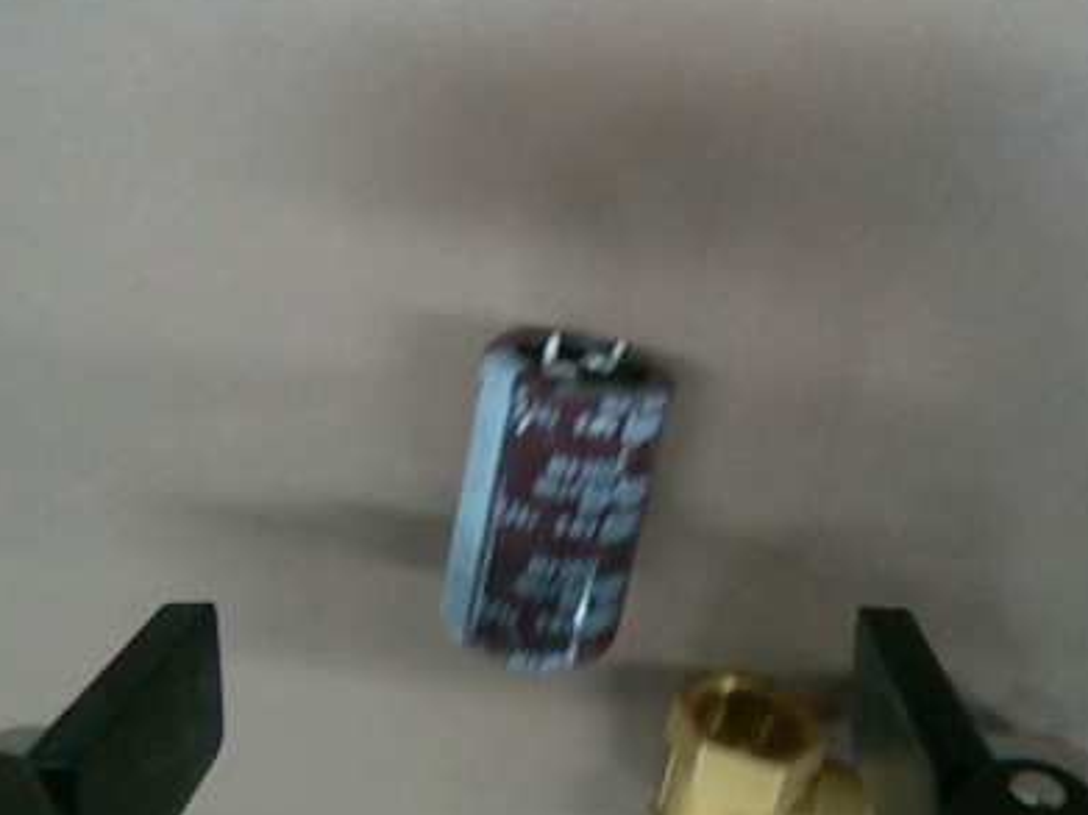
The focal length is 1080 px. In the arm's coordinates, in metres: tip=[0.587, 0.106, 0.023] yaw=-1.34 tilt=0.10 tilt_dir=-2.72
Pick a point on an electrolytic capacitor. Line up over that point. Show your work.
Electrolytic capacitor: at (560, 496)
Where the gripper would land: (537, 661)
Offset right in the image ≈ 0.004 m
Offset up in the image ≈ 0.027 m
Image right, in the arm's axes = (cos(yaw), sin(yaw)) = (cos(-1.34), sin(-1.34)) = (0.229, -0.973)
Image up, in the arm's axes = (-sin(yaw), cos(yaw)) = (0.973, 0.229)
Move = offset right * image right + offset up * image up = 0.004 * (0.229, -0.973) + 0.027 * (0.973, 0.229) = (0.027, 0.002) m
New position = tip + move = (0.587, 0.106) + (0.027, 0.002) = (0.614, 0.108) m
Distance to move = sqrt(0.027^2 + 0.002^2) = 0.027 m
Lined up to begin with (within 0.02 m)? 0.027 >= 0.02, so no
